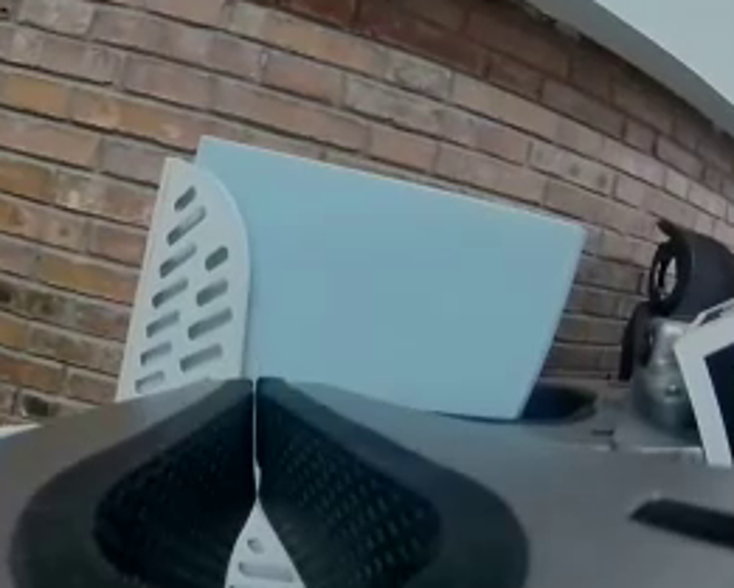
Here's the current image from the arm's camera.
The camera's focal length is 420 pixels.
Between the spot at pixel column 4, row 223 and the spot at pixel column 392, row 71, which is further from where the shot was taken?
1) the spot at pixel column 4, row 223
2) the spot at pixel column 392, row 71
2) the spot at pixel column 392, row 71
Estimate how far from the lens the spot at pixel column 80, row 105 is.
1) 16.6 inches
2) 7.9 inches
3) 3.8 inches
1) 16.6 inches
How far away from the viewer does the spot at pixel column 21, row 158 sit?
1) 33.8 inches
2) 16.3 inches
2) 16.3 inches
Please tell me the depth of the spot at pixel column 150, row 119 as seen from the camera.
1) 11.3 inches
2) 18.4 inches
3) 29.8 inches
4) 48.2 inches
2) 18.4 inches
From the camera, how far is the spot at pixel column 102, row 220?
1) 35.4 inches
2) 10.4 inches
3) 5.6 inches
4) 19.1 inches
4) 19.1 inches
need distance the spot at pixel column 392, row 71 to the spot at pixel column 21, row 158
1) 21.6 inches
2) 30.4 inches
1) 21.6 inches
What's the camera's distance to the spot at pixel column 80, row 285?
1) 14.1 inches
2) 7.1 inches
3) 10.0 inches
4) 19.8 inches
4) 19.8 inches
